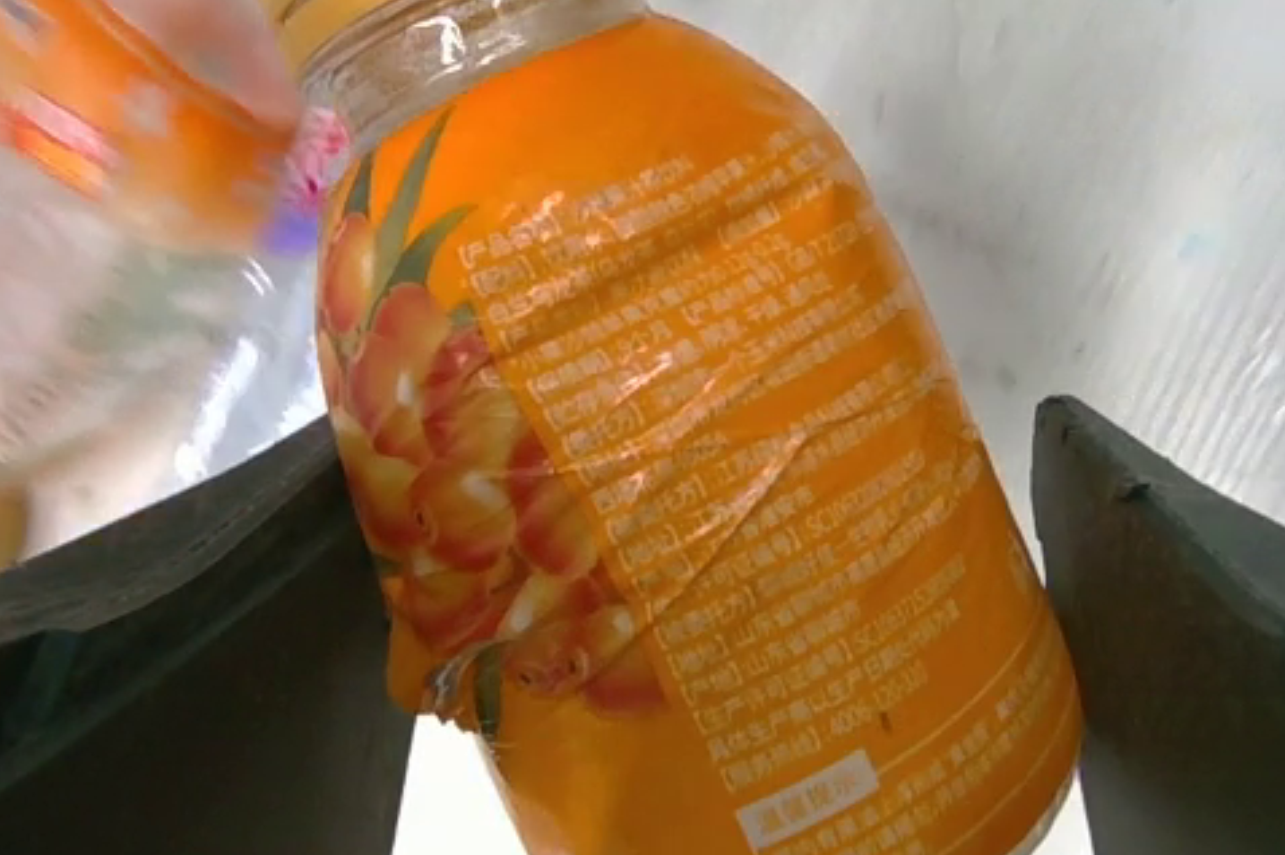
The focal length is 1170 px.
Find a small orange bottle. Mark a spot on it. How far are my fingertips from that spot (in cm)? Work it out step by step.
Where the fingertips would meet: pixel (743, 413), depth ~ 14.9 cm
Small orange bottle: pixel (700, 482), depth ~ 9.6 cm
Forward = object depth - fingertip depth = 9.6 - 14.9 = -5.3 cm
Right of the fingertips ~ -0.2 cm
Down from the fingertips ~ 0.0 cm
Straight-line distance = sqrt(forward**2 + right**2 + down**2) = sqrt((-5.3)**2 + (-0.2)**2 + 0.0**2) = 5.3 cm
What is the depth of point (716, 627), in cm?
9.6
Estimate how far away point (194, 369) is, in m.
0.320
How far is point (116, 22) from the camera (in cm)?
24.6
